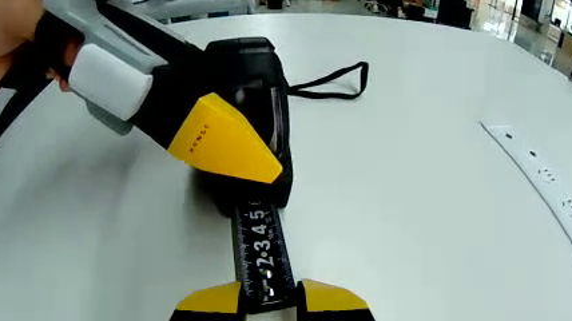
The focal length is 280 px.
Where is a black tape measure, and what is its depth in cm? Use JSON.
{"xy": [262, 262], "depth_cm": 12.0}
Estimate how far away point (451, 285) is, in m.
0.117
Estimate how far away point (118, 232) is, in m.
0.148
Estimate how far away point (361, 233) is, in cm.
15.0
